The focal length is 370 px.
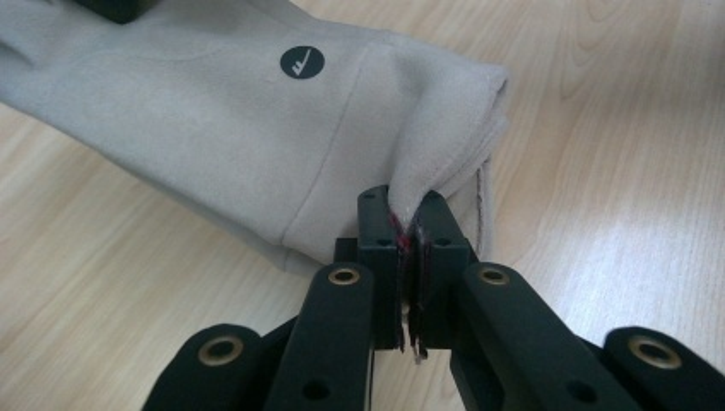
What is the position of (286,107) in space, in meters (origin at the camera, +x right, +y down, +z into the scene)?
(-0.027, -0.035, 0.133)

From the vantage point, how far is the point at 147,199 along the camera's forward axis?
23.8cm

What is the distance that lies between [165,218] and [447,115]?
19.3 centimetres

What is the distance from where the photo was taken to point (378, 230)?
86 mm

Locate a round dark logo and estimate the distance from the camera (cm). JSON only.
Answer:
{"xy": [303, 64], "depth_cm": 14.0}

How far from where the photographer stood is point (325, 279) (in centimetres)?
7.1

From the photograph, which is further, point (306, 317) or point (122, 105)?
point (122, 105)

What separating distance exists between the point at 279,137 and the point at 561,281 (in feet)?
0.487

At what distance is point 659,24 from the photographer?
243 millimetres

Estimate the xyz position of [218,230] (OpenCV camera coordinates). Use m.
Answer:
(-0.086, 0.014, 0.220)

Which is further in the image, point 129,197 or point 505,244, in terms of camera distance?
point 129,197

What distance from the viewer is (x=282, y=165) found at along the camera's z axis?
0.410 feet

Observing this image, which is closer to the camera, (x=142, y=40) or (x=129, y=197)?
(x=142, y=40)

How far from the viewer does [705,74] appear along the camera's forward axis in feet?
0.724

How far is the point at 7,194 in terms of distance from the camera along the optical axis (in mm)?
257

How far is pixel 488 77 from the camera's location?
11.7 cm

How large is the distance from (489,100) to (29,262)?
280 millimetres

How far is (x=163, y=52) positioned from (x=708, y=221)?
10.17 inches
